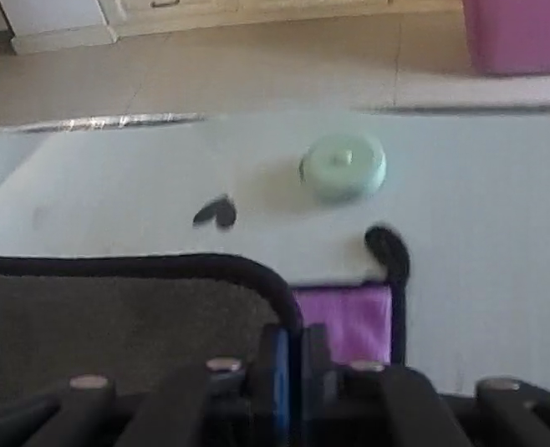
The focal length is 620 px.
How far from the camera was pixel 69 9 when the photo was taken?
2.06 m

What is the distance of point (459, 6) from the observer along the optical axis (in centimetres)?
176.8

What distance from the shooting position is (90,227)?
1.318 ft

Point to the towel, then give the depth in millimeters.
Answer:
[18,332], 199 millimeters

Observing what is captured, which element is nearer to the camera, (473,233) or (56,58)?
(473,233)

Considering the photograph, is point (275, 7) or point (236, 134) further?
point (275, 7)

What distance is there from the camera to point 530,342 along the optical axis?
0.924ft

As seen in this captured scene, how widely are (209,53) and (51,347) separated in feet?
6.00

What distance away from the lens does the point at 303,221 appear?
1.202ft

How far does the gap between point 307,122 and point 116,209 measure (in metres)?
0.14

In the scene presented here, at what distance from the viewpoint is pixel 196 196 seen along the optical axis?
0.40 metres

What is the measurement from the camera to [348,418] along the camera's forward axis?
3.55 inches

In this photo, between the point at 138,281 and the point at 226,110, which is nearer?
the point at 138,281

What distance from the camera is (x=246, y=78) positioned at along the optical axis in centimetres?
178.8

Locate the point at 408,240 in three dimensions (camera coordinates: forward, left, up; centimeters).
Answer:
(34.0, -7.4, -1.0)

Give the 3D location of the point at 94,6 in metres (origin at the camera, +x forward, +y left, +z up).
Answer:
(2.038, 0.642, 0.757)

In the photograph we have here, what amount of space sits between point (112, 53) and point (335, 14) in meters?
0.79

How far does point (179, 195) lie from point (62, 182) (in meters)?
0.10
